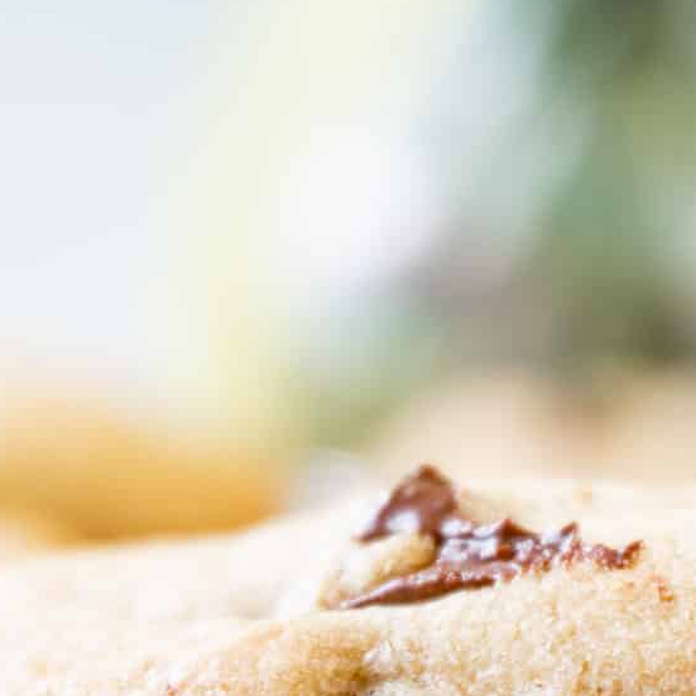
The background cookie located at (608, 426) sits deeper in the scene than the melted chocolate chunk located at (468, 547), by 9.6 in.
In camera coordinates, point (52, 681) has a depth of 9.0 in.
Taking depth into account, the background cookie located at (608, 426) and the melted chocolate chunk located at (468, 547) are 9.7 in apart.
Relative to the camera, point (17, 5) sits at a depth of 20.5 in.
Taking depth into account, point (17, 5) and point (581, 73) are 3.4 in apart.
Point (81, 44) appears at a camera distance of 21.0 in.
